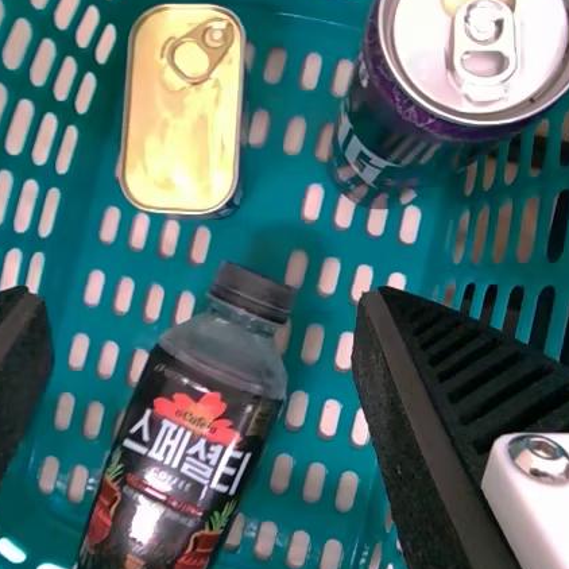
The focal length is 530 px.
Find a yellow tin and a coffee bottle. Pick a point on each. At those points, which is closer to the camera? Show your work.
Yellow tin: pixel (188, 109), depth ~ 24.8 cm
Coffee bottle: pixel (185, 444), depth ~ 22.1 cm
Compare the depths: 22.1 < 24.8
Answer: coffee bottle
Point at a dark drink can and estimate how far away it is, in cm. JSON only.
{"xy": [444, 66], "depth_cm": 14.0}
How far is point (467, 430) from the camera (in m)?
0.077
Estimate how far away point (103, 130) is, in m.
0.295
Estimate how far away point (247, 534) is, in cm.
28.5
